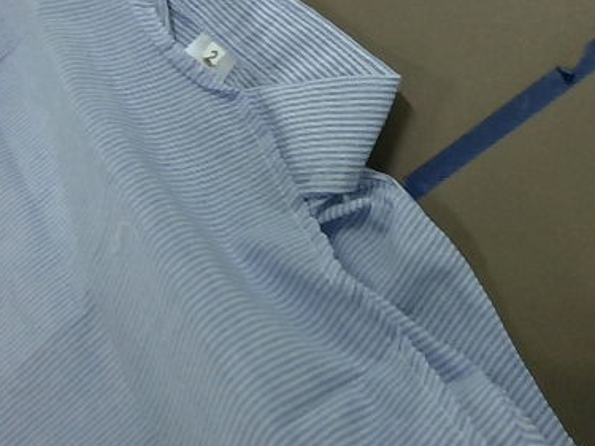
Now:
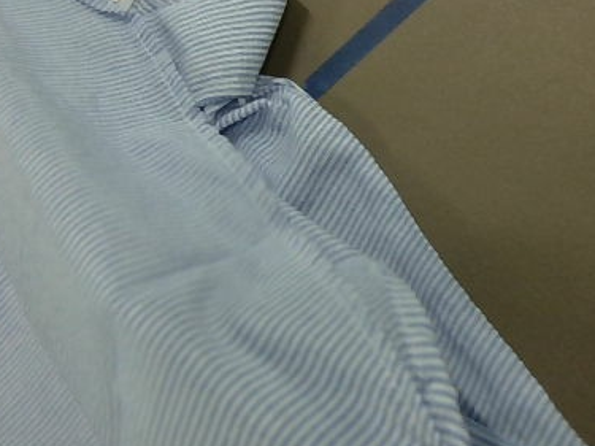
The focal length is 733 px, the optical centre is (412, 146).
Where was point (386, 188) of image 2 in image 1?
[485, 304]
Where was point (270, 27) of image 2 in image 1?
[377, 126]
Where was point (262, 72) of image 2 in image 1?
[365, 166]
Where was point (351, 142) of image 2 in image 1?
[452, 254]
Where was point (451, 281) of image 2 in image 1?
[545, 408]
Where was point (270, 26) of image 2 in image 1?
[377, 125]
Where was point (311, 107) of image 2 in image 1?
[415, 212]
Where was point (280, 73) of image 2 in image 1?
[380, 167]
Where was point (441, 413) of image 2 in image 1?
out of view
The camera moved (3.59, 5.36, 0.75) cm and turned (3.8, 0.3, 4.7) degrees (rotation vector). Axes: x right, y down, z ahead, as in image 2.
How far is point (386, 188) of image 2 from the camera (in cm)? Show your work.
Same point in image 1: (485, 304)
Lens distortion: small
Without the rotation = (485, 304) rotated by (-3.8, -0.3, -4.7) degrees = (497, 349)
Parallax in y = 349 - 188 = 161 px
Pixels from centre = 349 - 146 = 203 px
Depth = (focal length * move down - pixels from centre * move ahead) / parallax = (733 * 5.36 - 203 * 0.75) / 161 = (3928.88 - 152.25) / 161 = 3776.63 / 161 = 23.5 cm
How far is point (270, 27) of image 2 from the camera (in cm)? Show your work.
Same point in image 1: (377, 126)
Lens distortion: small
Without the rotation = (377, 126) rotated by (-3.8, -0.3, -4.7) degrees = (374, 178)
Parallax in y = 178 - 27 = 151 px
Pixels from centre = 178 - 146 = 32 px
Depth = (focal length * move down - pixels from centre * move ahead) / parallax = (733 * 5.36 - 32 * 0.75) / 151 = (3928.88 - 24) / 151 = 3904.88 / 151 = 25.9 cm
